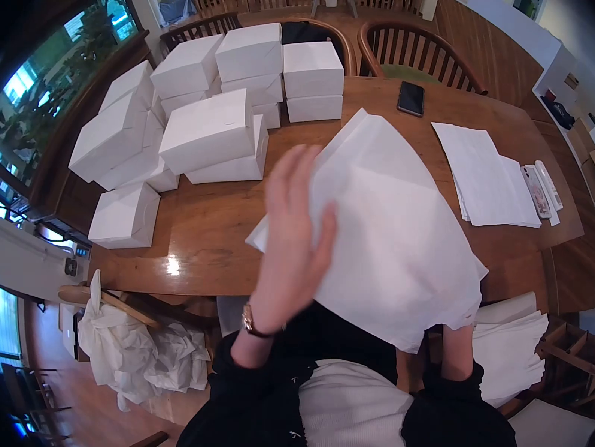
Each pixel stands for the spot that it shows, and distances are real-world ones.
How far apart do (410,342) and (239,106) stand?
1.550 feet

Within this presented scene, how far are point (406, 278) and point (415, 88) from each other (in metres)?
0.613

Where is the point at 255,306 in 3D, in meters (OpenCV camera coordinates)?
(-0.043, 0.084, 0.224)

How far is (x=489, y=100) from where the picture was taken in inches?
23.91

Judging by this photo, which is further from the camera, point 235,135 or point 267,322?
point 235,135

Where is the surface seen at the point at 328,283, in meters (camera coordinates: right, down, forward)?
(0.035, 0.069, 0.257)

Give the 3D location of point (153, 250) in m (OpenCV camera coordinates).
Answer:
(-0.307, 0.055, 0.421)

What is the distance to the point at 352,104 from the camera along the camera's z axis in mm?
545

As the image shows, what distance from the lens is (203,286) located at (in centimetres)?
38.4

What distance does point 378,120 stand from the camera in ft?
0.896

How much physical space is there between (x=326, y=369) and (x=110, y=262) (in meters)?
0.538

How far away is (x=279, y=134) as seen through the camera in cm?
51.6

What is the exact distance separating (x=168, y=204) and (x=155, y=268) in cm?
14.8

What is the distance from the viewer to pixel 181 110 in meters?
0.375

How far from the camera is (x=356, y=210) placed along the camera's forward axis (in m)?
0.252

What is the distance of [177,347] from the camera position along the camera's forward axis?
0.462 meters

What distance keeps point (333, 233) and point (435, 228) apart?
5.51 inches

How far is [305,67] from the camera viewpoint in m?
0.398

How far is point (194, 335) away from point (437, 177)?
31.20 inches
